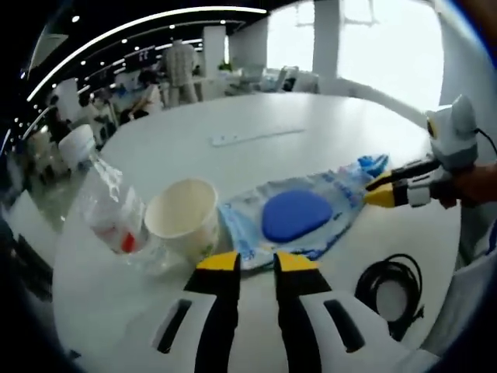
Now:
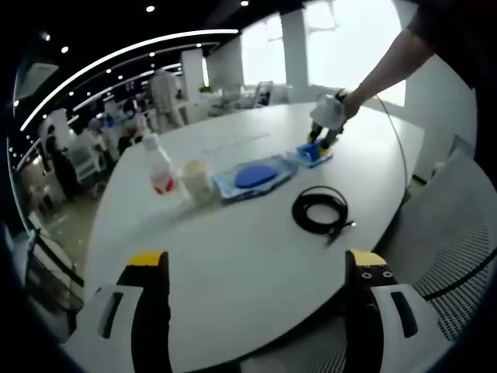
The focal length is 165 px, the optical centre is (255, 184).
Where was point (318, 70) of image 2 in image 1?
[349, 63]
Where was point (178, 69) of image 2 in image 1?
[199, 45]
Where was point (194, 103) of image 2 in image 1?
[211, 80]
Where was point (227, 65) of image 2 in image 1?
[250, 45]
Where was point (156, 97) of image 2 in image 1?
[170, 69]
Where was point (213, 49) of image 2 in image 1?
[237, 28]
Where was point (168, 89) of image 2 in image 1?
[183, 63]
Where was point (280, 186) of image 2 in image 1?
[339, 240]
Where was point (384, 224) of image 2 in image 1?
[438, 305]
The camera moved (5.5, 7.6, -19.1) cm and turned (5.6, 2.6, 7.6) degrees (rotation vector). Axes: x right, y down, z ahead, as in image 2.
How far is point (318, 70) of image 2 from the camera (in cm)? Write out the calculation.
Match in image 1: (349, 63)
Lens distortion: too large to triangulate
Depth ~ 217.9 cm
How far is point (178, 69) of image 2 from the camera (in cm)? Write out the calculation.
Match in image 1: (199, 45)
Lens distortion: too large to triangulate
Depth ~ 438.5 cm
